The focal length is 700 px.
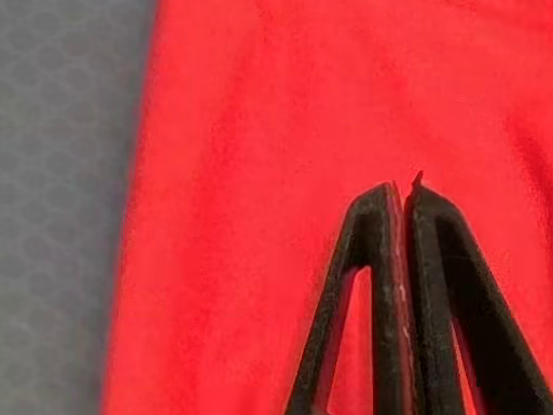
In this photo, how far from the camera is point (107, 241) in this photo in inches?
7.11

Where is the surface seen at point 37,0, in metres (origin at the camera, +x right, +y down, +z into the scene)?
(-0.060, -0.052, 0.186)

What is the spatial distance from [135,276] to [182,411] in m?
0.035

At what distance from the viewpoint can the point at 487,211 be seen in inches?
7.36

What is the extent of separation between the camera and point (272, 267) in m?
0.179

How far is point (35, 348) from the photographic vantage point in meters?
0.177

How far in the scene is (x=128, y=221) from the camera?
17.7 centimetres

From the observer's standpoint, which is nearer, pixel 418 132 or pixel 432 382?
pixel 432 382

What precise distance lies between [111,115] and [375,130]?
6.8 cm

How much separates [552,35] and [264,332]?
11.9 centimetres

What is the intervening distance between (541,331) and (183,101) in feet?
0.367

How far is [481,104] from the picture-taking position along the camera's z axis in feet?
0.646

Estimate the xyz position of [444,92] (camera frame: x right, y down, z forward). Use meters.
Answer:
(0.048, -0.032, 0.195)

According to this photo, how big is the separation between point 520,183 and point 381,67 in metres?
0.050

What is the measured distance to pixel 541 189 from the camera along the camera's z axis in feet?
0.625

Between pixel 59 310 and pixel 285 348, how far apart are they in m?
0.056

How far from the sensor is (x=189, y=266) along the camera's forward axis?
0.174 meters

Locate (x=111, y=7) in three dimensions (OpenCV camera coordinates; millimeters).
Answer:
(-42, -51, 187)

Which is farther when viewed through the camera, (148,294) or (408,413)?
(148,294)

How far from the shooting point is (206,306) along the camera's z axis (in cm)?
17.4

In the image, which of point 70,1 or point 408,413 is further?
point 70,1
